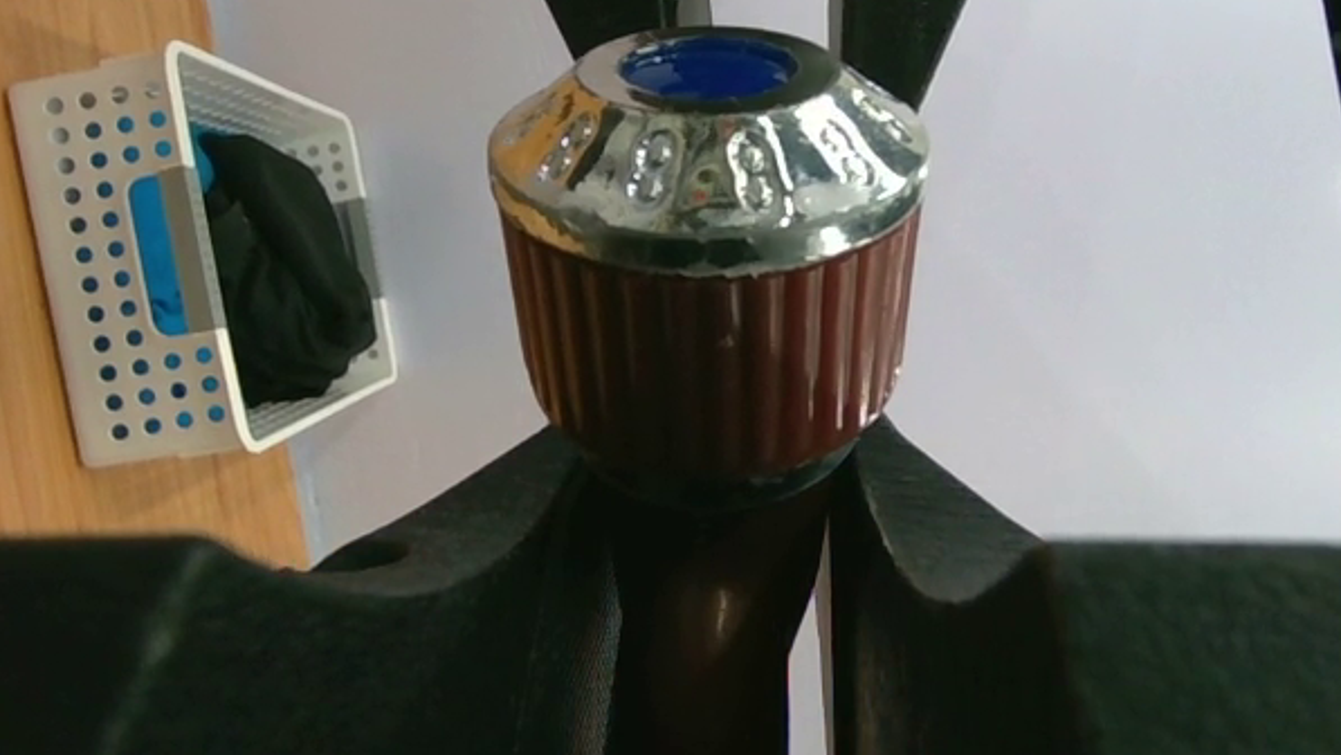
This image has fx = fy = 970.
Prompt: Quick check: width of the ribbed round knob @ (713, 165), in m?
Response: 0.033 m

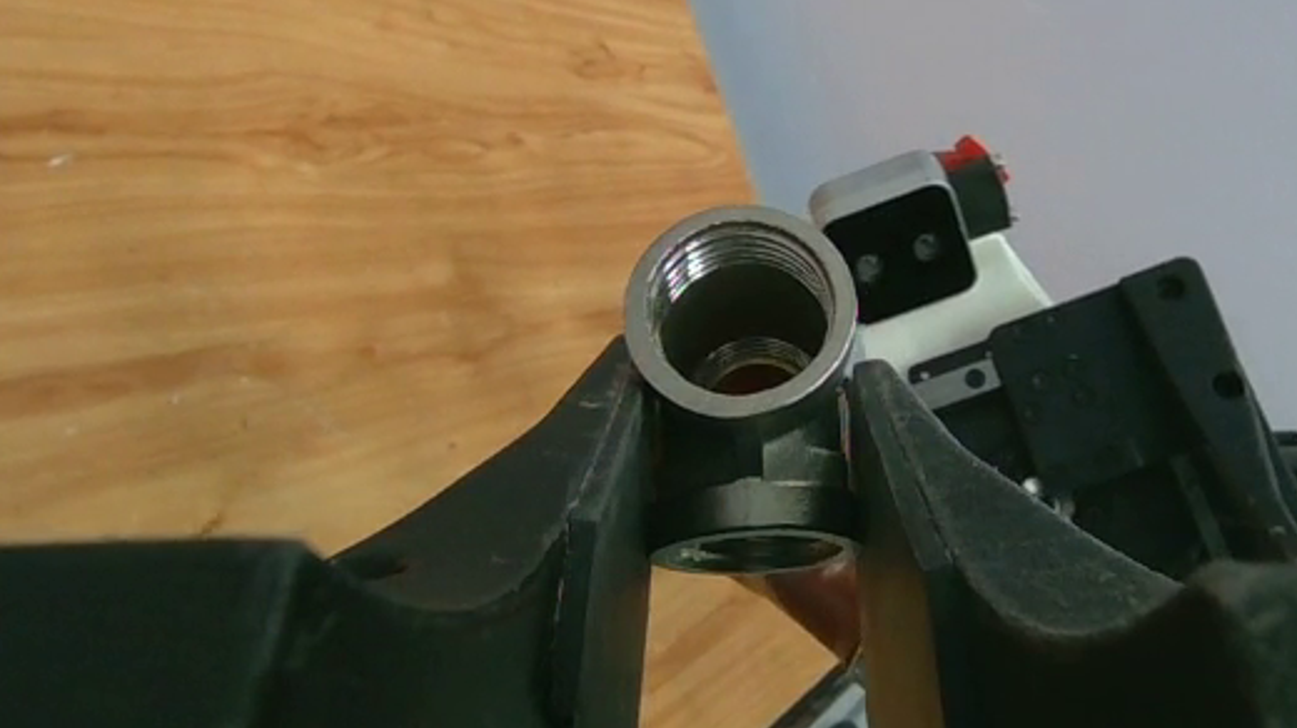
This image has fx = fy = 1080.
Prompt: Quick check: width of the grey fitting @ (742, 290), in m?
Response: 0.022 m

